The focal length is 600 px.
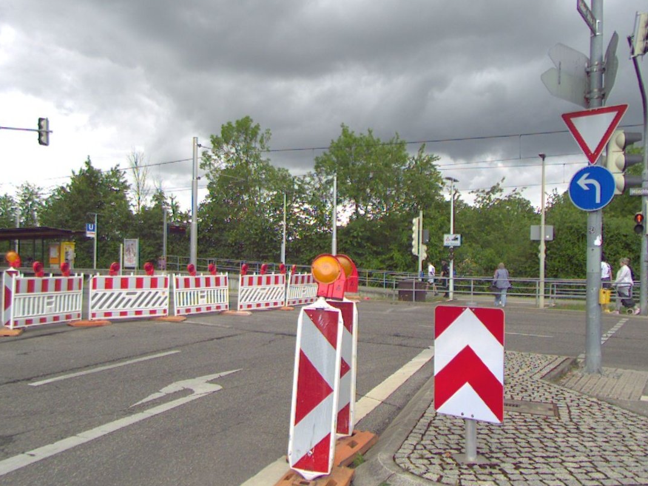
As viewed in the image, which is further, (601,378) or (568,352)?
(568,352)

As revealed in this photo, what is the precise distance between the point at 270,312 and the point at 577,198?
8777mm

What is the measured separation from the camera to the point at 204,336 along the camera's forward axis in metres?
11.0

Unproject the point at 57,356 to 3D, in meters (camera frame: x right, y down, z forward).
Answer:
(-3.78, 1.54, 8.07)

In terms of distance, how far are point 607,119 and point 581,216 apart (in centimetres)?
2789

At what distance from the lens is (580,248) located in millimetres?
33958

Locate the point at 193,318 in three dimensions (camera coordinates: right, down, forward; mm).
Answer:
(-3068, 1686, 13719)

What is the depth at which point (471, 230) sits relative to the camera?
4183 centimetres

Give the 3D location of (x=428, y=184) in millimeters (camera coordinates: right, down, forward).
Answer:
(7278, -3963, 43759)

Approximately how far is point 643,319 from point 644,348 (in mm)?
5353

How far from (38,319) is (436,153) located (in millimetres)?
39088

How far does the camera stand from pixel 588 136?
28.2 ft

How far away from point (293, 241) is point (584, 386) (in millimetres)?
36324

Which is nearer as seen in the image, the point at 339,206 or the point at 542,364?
the point at 542,364

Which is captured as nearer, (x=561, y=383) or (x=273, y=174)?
(x=561, y=383)

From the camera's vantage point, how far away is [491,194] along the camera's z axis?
146 feet

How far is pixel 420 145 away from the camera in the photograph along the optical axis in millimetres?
47632

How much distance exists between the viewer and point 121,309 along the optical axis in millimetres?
13406

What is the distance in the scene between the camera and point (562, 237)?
114 ft

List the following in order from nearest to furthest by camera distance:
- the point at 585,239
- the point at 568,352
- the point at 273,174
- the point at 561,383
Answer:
the point at 561,383 < the point at 568,352 < the point at 585,239 < the point at 273,174

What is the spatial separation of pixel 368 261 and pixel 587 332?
27.4m

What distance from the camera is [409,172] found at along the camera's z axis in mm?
40526

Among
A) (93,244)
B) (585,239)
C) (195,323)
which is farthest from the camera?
(93,244)
